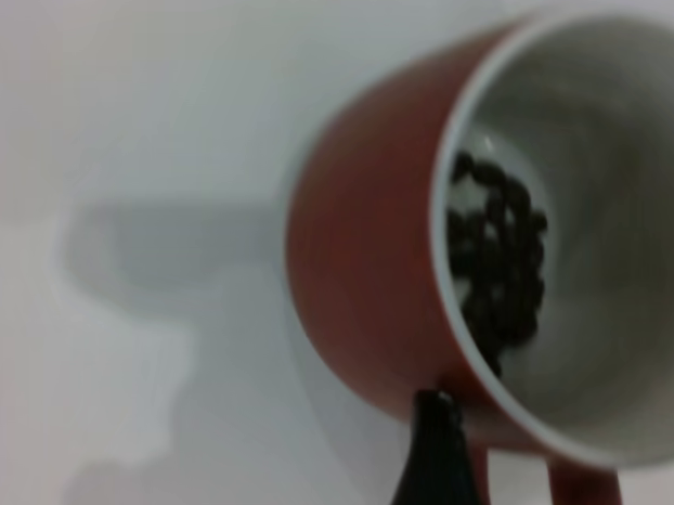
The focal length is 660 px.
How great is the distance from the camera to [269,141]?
186 millimetres

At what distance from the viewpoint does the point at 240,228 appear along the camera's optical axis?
184 mm

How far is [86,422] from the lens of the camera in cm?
17.1

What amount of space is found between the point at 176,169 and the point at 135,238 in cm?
2.1

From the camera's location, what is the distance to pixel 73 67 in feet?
0.560

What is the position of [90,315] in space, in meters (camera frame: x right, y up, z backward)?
(-0.064, -0.016, -0.172)

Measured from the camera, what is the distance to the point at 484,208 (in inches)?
7.91

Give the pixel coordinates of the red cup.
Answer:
[362, 273]

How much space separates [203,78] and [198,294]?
0.059 metres

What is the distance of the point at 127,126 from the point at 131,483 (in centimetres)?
9.4

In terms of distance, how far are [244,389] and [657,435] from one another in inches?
4.10

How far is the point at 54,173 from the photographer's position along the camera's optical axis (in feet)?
0.555

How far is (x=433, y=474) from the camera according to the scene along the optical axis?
96 mm

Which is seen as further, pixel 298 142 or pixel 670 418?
pixel 298 142

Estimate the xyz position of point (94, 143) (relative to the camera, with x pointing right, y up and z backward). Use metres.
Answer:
(-0.063, 0.028, -0.172)

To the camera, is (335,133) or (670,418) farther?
(335,133)

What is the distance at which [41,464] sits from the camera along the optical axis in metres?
0.167

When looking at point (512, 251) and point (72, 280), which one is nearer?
point (72, 280)
